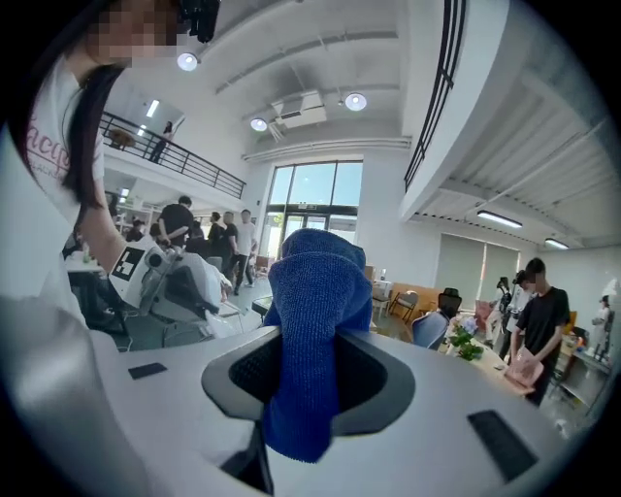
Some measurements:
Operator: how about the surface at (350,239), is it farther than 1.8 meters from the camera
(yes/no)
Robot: Yes
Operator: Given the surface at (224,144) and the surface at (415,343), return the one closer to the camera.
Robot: The surface at (415,343)
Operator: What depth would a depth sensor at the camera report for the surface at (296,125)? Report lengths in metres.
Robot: 3.86 meters
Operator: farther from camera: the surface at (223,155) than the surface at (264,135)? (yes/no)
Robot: No
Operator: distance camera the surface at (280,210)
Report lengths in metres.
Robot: 5.36 meters
